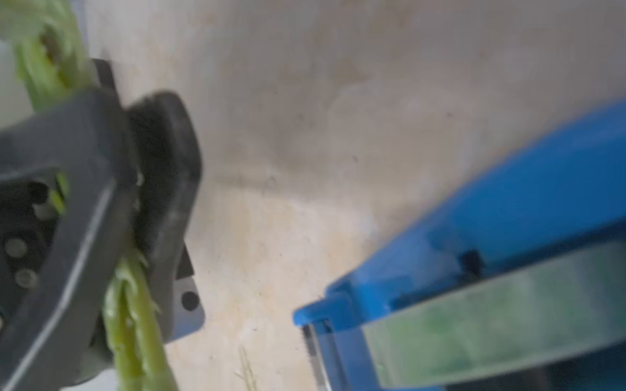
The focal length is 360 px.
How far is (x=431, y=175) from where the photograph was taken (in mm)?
132

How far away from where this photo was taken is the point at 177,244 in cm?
7.4

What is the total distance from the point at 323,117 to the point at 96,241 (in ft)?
0.42

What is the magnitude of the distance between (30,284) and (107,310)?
0.105 ft

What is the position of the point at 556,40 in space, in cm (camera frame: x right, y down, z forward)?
(5.9, -3.5, 10.6)

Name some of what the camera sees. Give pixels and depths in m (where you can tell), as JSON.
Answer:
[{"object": "tape", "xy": [502, 323]}, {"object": "stems", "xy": [143, 312], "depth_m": 0.071}]

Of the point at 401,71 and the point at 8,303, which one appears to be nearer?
the point at 8,303

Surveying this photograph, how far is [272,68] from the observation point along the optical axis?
7.84 inches

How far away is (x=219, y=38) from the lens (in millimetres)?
242

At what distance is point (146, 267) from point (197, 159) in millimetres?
29

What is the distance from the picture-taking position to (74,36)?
3.06 inches

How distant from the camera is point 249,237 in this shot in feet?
0.75

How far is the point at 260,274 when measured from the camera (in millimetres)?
223

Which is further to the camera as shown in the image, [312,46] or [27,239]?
[312,46]

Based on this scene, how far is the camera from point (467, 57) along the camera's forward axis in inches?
4.84

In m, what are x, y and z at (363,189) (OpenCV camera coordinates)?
(0.020, -0.001, 0.155)

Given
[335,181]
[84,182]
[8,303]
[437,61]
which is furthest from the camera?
[335,181]

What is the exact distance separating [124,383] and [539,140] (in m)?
0.12
